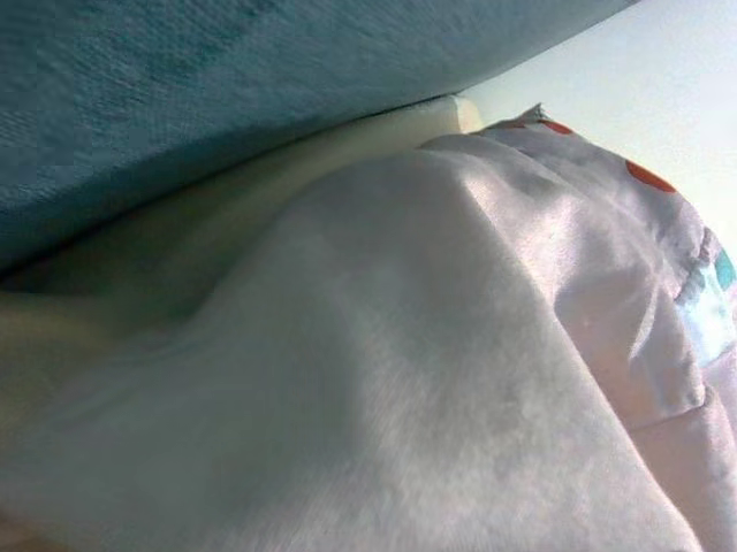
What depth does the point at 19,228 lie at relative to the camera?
0.128 metres

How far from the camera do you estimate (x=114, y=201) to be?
149 mm

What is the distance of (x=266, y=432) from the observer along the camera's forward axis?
0.293 feet

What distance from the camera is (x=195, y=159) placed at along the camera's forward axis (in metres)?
0.143

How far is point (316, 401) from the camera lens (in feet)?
0.283

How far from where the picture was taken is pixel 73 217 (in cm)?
14.1

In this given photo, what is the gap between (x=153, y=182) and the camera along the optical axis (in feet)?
0.467
